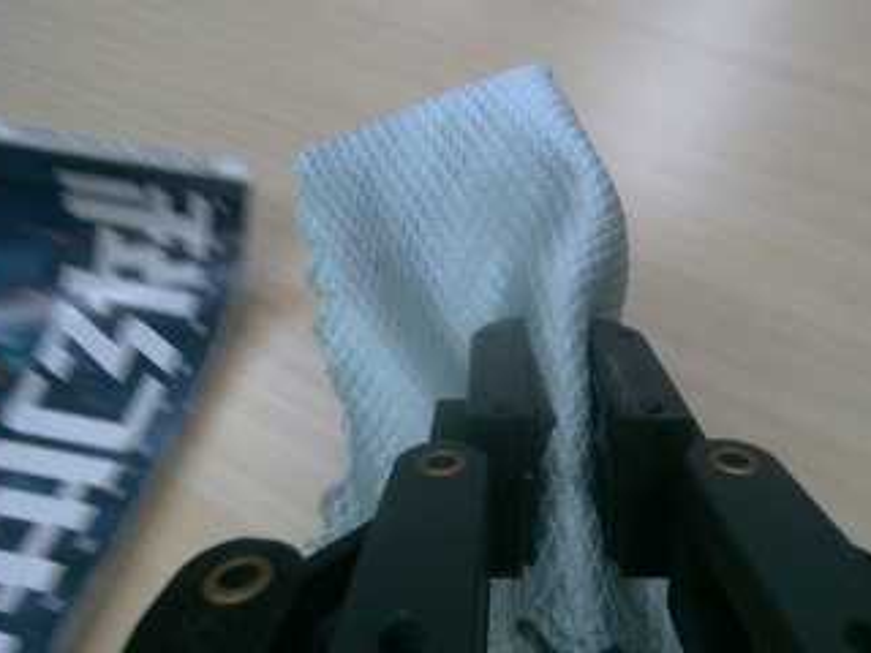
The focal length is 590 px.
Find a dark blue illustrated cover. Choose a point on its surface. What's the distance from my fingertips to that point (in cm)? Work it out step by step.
Where the fingertips would meet: pixel (544, 360), depth ~ 11.2 cm
Dark blue illustrated cover: pixel (83, 227), depth ~ 20.1 cm
Ahead = object depth - fingertip depth = 20.1 - 11.2 = 8.9 cm
Right of the fingertips ~ -15.1 cm
Down from the fingertips ~ -4.0 cm
Straight-line distance = sqrt(ahead**2 + right**2 + down**2) = sqrt(8.9**2 + (-15.1)**2 + (-4.0)**2) = 18.0 cm
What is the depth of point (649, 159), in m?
0.253
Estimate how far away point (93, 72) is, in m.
0.279
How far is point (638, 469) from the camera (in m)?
0.070
